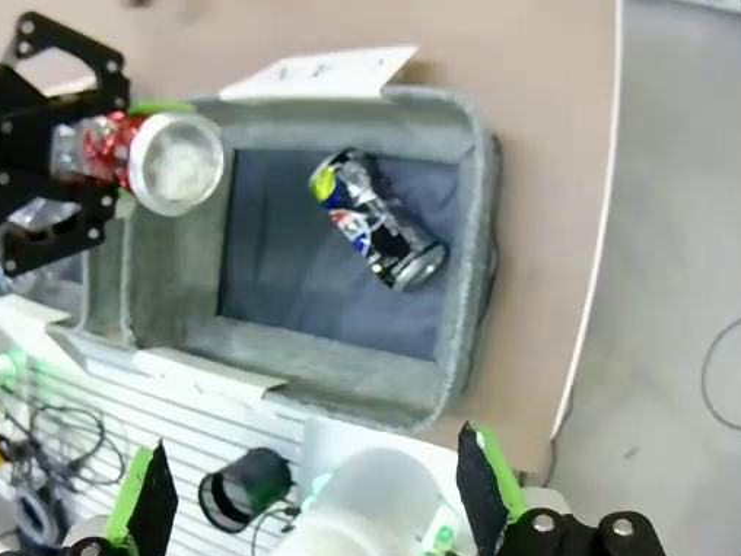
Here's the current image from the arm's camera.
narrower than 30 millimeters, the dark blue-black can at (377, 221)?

No.

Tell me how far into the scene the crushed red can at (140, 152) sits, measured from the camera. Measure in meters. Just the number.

0.223

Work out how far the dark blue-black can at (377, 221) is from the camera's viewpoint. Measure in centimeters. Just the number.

39.0

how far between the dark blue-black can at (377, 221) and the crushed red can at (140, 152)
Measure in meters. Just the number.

0.212

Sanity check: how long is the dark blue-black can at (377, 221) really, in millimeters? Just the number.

119

